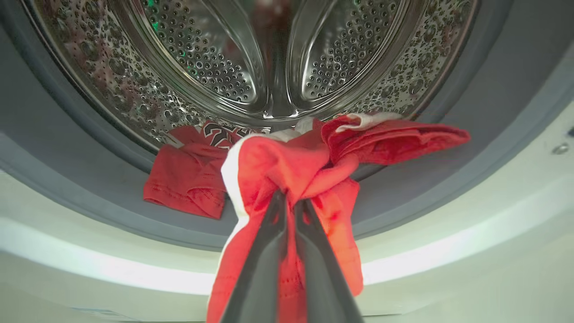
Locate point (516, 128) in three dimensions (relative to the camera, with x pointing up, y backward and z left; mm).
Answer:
(24, -116, -128)

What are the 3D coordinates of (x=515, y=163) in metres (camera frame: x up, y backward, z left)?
(0.006, -0.139, -0.153)

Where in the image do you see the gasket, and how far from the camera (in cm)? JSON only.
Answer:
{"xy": [89, 197], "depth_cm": 15.0}

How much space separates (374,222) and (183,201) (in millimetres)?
176

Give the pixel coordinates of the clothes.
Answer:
(277, 165)

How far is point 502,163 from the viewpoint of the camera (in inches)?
5.40

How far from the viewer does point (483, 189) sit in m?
0.161

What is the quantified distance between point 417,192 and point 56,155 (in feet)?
0.829

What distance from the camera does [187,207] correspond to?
0.643ft

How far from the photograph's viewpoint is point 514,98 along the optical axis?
113mm

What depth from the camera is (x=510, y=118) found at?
115 mm

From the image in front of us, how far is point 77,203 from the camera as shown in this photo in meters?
0.151

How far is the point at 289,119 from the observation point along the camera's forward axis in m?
0.491

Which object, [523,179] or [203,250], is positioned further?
[203,250]

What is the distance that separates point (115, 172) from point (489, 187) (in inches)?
11.41

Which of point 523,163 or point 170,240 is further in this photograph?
point 170,240

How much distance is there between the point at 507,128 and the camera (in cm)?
11.7

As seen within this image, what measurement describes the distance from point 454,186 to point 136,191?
0.250 m

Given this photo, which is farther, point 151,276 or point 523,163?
point 151,276
